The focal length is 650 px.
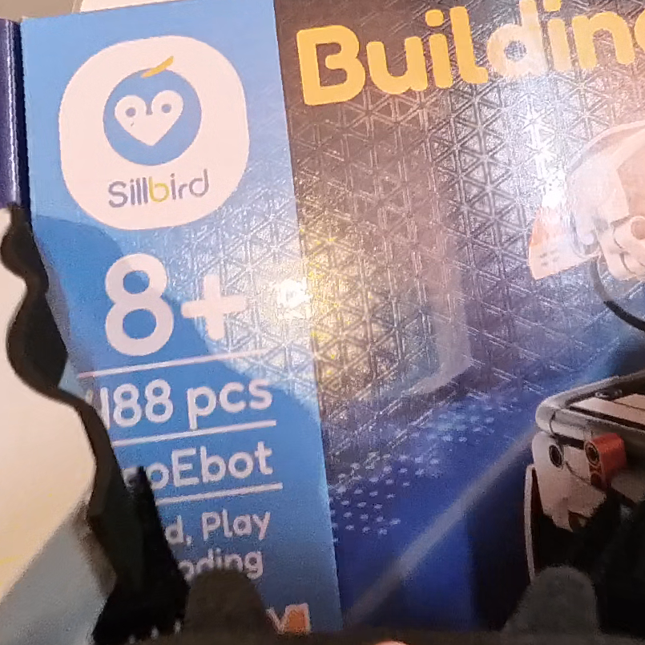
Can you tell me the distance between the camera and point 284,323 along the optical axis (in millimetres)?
140

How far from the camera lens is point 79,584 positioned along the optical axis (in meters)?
0.074

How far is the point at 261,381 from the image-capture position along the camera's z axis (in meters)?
0.141

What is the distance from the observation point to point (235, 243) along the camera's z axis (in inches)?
5.58

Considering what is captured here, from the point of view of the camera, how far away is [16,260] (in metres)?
0.112

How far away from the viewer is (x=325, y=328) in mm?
139
